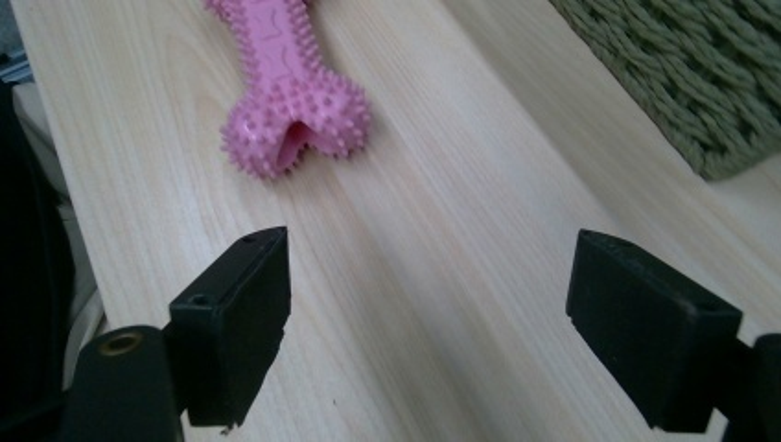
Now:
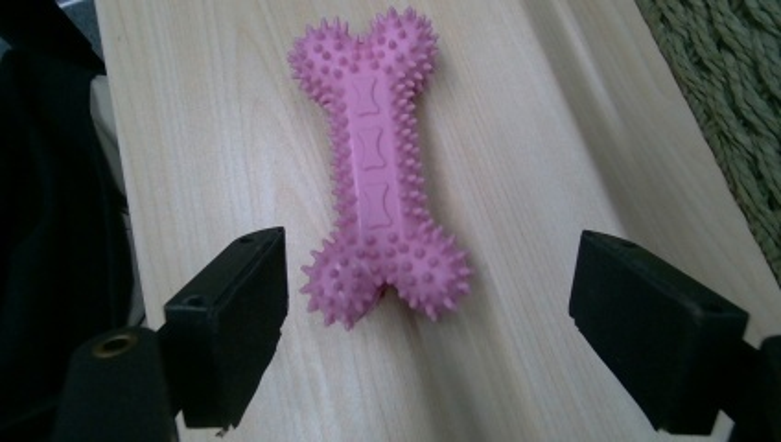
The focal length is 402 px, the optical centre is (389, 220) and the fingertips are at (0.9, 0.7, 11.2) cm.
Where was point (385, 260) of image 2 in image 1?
[290, 99]
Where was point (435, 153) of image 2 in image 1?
[332, 46]
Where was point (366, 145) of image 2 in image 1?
[263, 22]
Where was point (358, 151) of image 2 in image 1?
[256, 28]
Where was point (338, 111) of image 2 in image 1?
[238, 15]
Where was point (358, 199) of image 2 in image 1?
[261, 61]
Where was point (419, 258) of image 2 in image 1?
[317, 90]
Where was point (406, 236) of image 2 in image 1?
[305, 78]
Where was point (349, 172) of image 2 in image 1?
[250, 45]
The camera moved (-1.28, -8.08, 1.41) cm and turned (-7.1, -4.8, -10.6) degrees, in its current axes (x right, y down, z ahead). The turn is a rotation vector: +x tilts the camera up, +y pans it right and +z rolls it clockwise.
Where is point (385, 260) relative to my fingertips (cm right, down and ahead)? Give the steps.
Same point in image 1: (290, 99)
Lens distortion: small
Without the rotation = (290, 99) rotated by (7.1, 4.8, 10.6) degrees = (350, 31)
Disparity in y = 31 - 260 = -229 px
Pixels from centre = 31 - 220 = -189 px
Depth = (focal length * move down - pixels from centre * move ahead) / disparity = (402 * (-8.08) - (-189) * 1.41) / (-229) = (-3248.16 - (-266.49)) / (-229) = -2981.67 / (-229) = 13.0 cm
Right of the camera = (x - centre x) * depth / focal length = (385 - 389) * 13.0 / 402 = -0.1 cm
Down from the camera = (y - centre y) * depth / focal length = (260 - 220) * 13.0 / 402 = 1.3 cm
Offset = (right, down, depth) - fingertips = (-0.1, 1.3, 13.0) - (0.9, 0.7, 11.2) = (-1.0, 0.6, 1.8) cm
Between the fingers? maybe
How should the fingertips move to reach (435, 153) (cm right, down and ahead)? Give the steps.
Same point in image 1: (332, 46)
Lens distortion: small
Without the rotation = (332, 46) rotated by (7.1, 4.8, 10.6) degrees = (403, -21)
Disparity in y = -21 - 153 = -174 px
Pixels from centre = -21 - 220 = -241 px
Depth = (focal length * move down - pixels from centre * move ahead) / disparity = (402 * (-8.08) - (-241) * 1.41) / (-174) = (-3248.16 - (-339.81)) / (-174) = -2908.35 / (-174) = 16.7 cm
Right of the camera = (x - centre x) * depth / focal length = (435 - 389) * 16.7 / 402 = 1.9 cm
Down from the camera = (y - centre y) * depth / focal length = (153 - 220) * 16.7 / 402 = -2.8 cm
Offset = (right, down, depth) - fingertips = (1.9, -2.8, 16.7) - (0.9, 0.7, 11.2) = (1.0, -3.5, 5.5) cm
Between the fingers? no
